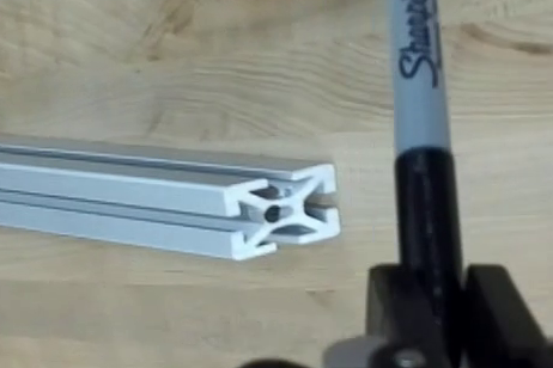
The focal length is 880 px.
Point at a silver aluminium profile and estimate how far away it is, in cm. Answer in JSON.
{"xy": [212, 204], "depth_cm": 39.8}
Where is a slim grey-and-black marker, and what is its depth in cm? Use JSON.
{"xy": [425, 163], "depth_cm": 17.8}
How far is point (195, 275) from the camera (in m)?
0.48
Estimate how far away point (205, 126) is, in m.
0.43
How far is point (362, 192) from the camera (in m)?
0.41
